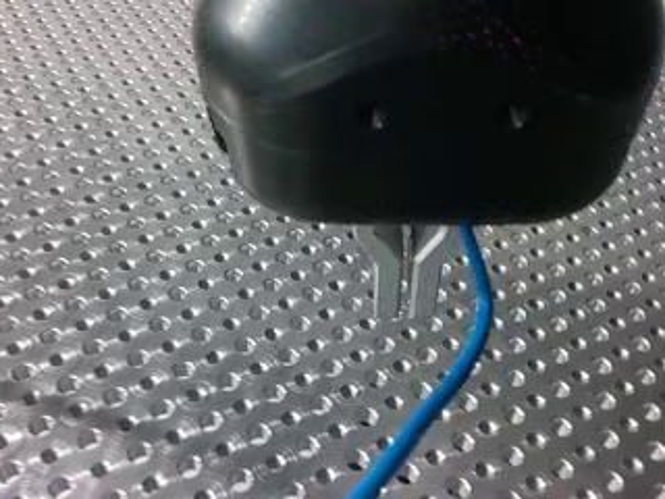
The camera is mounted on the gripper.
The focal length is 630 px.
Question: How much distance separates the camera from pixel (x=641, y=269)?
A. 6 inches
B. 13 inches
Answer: B

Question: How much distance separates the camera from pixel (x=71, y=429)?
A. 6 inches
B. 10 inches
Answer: B

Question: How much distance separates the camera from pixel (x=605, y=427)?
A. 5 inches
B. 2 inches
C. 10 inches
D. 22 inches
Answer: C

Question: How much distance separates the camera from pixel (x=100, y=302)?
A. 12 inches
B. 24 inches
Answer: A

